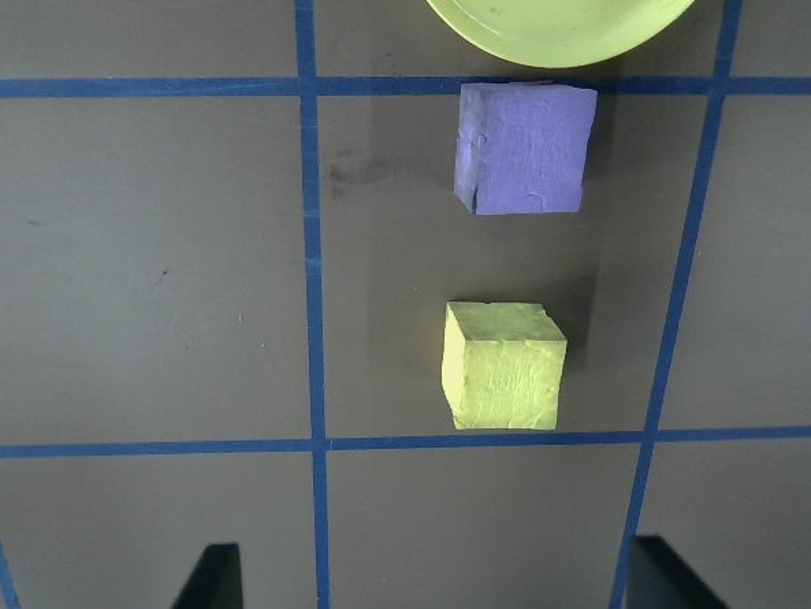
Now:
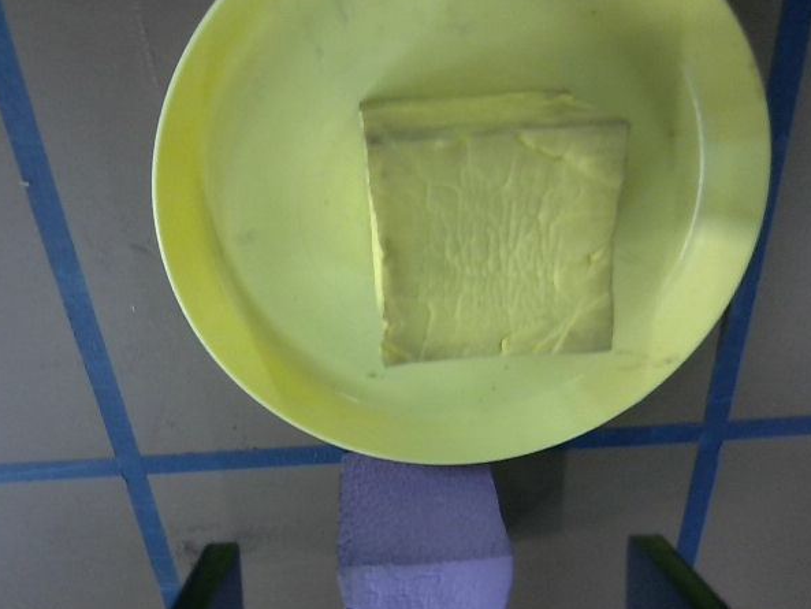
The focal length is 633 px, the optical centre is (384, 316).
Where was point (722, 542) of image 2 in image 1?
[723, 195]
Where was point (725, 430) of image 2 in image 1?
[727, 86]
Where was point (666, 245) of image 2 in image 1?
out of view
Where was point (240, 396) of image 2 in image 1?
[397, 26]
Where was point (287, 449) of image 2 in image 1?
[423, 79]
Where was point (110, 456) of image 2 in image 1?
[294, 75]
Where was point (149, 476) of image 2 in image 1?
[318, 98]
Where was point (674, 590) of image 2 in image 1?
on the gripper
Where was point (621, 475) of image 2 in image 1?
[655, 123]
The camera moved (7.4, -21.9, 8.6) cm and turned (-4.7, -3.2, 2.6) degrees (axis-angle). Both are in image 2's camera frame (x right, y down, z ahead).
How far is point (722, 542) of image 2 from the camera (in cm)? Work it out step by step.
In image 1: (723, 195)
Lens distortion: small
With the camera's turn undone = (723, 195) rotated by (4.7, 3.2, -2.6) degrees = (770, 118)
Shift in y = 118 − 542 = -424 px
Pixels from centre = 118 − 316 = -198 px
Depth = (focal length × move down − pixels from centre × move ahead) ÷ shift = (633 × (-21.9) − (-198) × 8.6) ÷ (-424) = (-13862.7 − (-1702.8)) ÷ (-424) = -12159.9 ÷ (-424) = 28.7 cm
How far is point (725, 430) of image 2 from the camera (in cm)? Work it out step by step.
In image 1: (727, 86)
Lens distortion: small
With the camera's turn undone = (727, 86) rotated by (4.7, 3.2, -2.6) degrees = (775, -1)
Shift in y = -1 − 430 = -431 px
Pixels from centre = -1 − 316 = -317 px
Depth = (focal length × move down − pixels from centre × move ahead) ÷ shift = (633 × (-21.9) − (-317) × 8.6) ÷ (-431) = (-13862.7 − (-2726.2)) ÷ (-431) = -11136.5 ÷ (-431) = 25.8 cm
